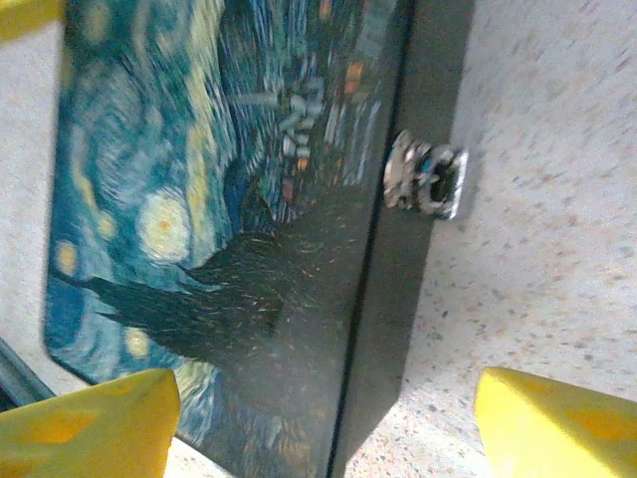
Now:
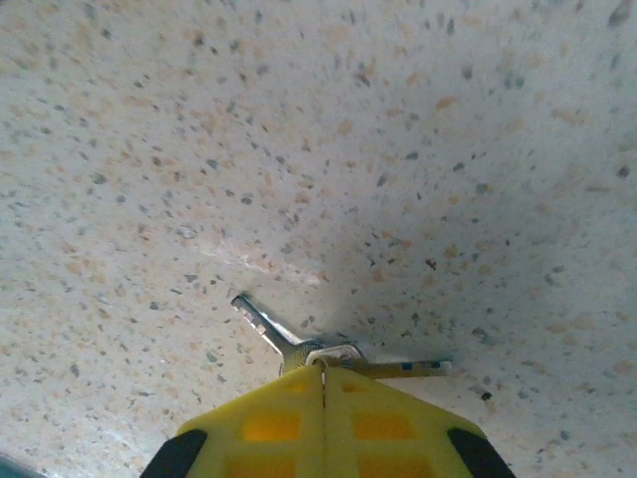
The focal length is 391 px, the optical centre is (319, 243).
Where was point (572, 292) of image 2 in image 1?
out of view
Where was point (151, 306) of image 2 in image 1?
out of view
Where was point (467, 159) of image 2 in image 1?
out of view
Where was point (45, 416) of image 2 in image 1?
out of view
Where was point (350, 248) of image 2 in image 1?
out of view
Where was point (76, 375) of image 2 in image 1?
out of view
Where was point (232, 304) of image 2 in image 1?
out of view
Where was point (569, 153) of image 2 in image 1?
out of view
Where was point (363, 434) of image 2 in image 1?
on the gripper
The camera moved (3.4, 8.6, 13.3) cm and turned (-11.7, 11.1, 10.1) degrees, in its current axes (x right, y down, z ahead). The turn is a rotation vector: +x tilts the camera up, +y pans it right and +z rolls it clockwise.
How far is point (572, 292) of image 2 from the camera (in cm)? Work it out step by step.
Same point in image 1: out of view, so can't triangulate
Depth ≈ 8.2 cm
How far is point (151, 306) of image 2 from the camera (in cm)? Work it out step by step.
Same point in image 1: out of view, so can't triangulate
Depth ≈ 11.7 cm
